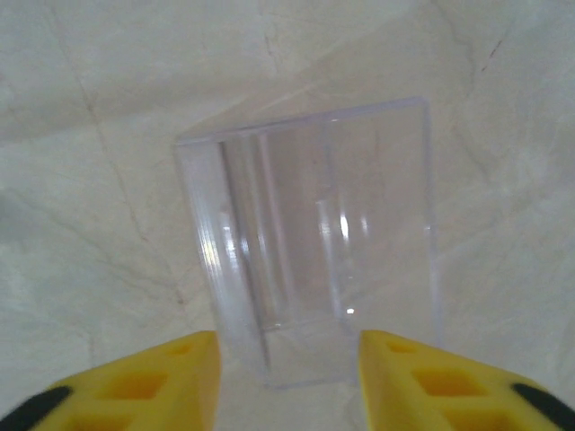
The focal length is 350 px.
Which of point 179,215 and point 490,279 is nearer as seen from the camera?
point 179,215

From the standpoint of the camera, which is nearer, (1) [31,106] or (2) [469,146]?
(1) [31,106]

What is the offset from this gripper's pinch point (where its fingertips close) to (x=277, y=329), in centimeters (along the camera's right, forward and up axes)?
(-0.5, 9.2, -2.4)

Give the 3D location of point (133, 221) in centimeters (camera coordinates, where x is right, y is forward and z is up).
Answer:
(-6.8, 15.9, -0.2)

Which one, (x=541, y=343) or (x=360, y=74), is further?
(x=541, y=343)

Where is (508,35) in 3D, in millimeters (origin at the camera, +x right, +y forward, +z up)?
(112, 174, 90)

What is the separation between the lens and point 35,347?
16.3cm

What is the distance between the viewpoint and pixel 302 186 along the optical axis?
0.560ft

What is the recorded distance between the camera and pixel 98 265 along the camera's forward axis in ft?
0.53

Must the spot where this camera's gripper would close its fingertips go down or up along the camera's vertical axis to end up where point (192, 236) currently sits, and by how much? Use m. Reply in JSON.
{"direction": "up", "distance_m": 0.026}

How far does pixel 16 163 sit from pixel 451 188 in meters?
0.20

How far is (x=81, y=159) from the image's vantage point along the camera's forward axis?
149mm

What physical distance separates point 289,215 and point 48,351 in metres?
0.13

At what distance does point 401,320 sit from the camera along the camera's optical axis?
0.20m

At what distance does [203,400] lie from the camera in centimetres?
7.8

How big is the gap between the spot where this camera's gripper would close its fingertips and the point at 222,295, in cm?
8.8

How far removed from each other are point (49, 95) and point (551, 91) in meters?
0.24

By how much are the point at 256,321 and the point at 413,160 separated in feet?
0.38

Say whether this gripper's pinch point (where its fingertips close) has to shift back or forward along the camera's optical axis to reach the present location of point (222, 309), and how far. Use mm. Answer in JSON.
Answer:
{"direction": "forward", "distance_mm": 84}

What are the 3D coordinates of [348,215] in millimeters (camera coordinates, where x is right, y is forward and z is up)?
(33, 178, 1)

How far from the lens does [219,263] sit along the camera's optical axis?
0.562 feet

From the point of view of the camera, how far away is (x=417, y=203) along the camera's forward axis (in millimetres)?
185

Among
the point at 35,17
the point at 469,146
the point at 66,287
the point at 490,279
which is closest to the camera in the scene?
the point at 35,17

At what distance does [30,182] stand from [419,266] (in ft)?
0.63

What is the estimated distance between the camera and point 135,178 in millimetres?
155

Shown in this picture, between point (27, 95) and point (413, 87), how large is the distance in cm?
16.9

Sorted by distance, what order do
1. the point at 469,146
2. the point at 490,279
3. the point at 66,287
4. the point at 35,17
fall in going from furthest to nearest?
the point at 490,279 > the point at 469,146 > the point at 66,287 > the point at 35,17
